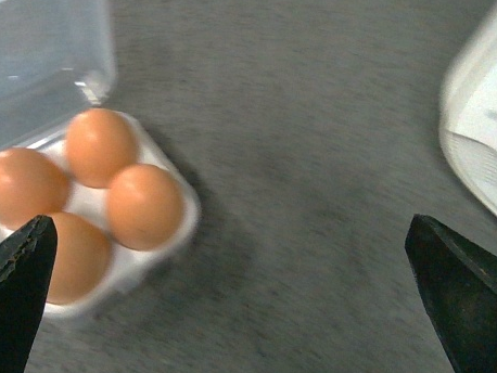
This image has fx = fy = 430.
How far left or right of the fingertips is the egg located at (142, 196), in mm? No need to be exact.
Left: 30 mm.
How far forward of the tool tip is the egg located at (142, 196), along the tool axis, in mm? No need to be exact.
90 mm.
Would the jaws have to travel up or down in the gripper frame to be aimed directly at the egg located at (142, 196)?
Down.
